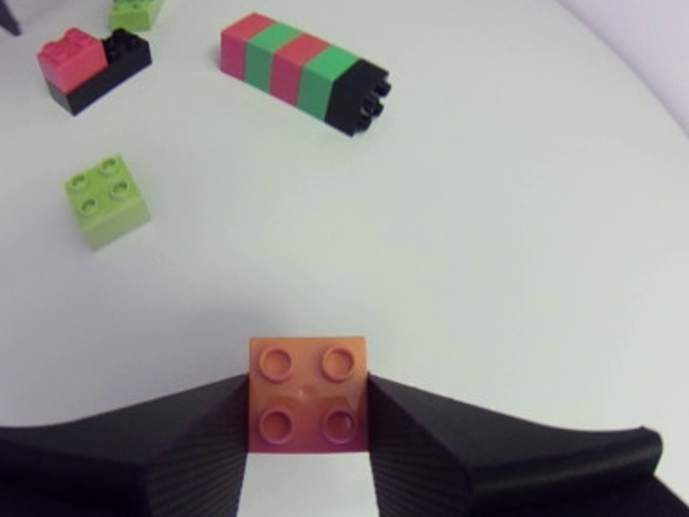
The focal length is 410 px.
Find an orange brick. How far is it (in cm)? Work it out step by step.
Location: (307, 415)
Edges: (307, 338), (307, 453)
Span in pixels = 453 − 338 = 115 px
Actual span ≈ 3.2 cm
Distance = focal length × actual span / span in pixels = 410 × 3.2 / 115 = 11.4 cm
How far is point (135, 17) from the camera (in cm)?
22.8
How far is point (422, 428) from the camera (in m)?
0.06
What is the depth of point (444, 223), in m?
0.20
